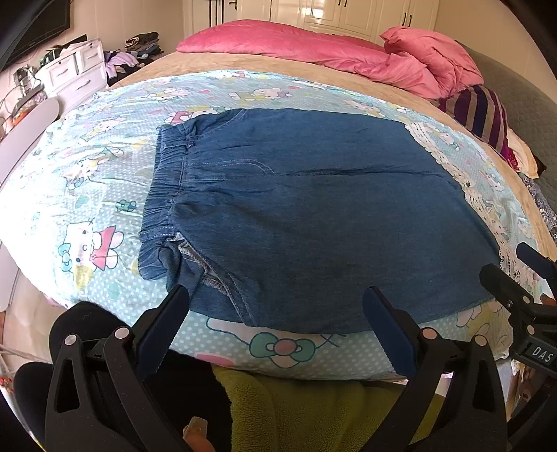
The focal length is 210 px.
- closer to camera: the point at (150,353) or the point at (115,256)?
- Pretty sure it's the point at (150,353).
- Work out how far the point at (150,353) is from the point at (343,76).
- 33.1 inches or so.
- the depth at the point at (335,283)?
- About 6.2 inches.
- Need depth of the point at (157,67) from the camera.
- Looks like 24.8 inches.
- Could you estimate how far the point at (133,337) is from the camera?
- The depth is 2.4 inches.
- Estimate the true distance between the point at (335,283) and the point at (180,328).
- About 5.1 inches, straight-line.
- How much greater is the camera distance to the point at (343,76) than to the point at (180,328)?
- The point at (343,76) sits 17.4 inches further back.
